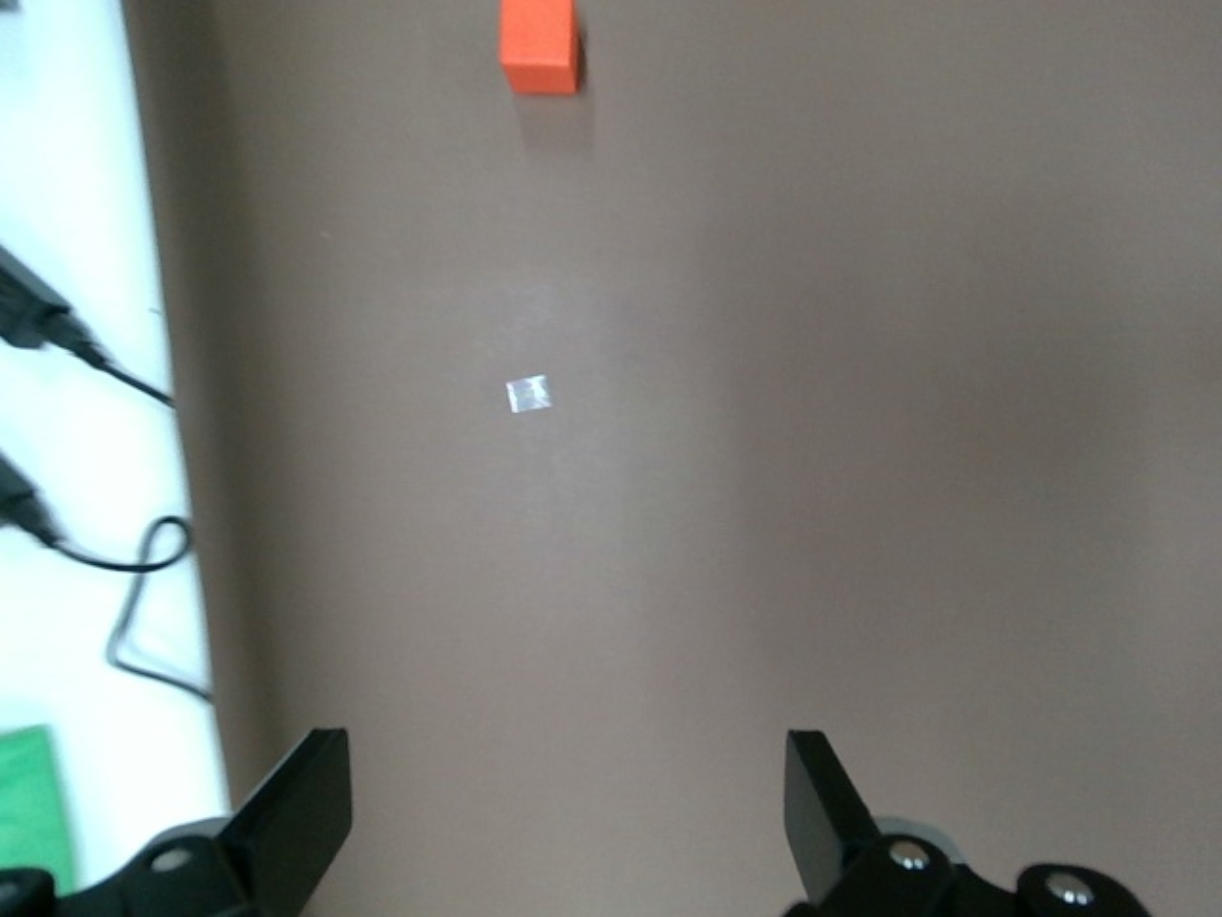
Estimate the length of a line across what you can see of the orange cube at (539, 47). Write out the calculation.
Actual size ≈ 5.7 cm
Endpoints: (499, 47), (581, 47)
Size in the image = 581 − 499 = 82 px
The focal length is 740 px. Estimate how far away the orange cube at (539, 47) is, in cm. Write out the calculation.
Depth = focal length × actual size / size in the image = 740 × 5.7 / 82 = 51.4 cm
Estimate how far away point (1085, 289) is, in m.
0.550
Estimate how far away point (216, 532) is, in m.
0.580
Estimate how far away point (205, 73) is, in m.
0.556
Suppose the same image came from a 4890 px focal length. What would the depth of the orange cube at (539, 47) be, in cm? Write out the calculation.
Depth = focal length × actual size / size in the image = 4890 × 5.7 / 82 = 339.9 cm
